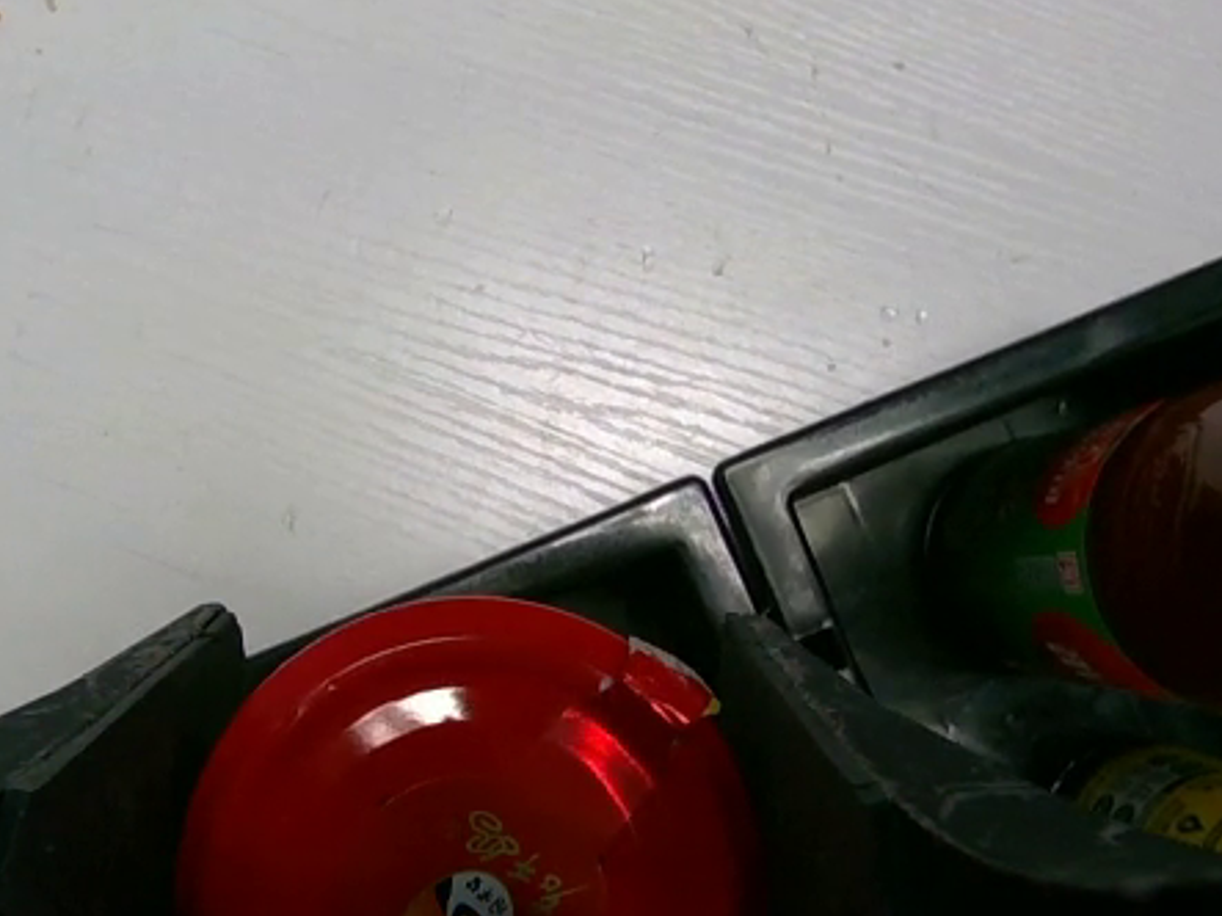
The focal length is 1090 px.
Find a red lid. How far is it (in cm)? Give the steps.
Position in the image: (470, 887)
Opposite edges: (180, 881), (759, 881)
Size in pixels = 759 − 180 = 579 px
Real size ≈ 6.3 cm
Depth = focal length × real size ÷ size in pixels = 1090 × 6.3 ÷ 579 = 11.9 cm
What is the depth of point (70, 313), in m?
0.268
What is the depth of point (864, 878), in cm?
8.9
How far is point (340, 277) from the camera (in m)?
0.266
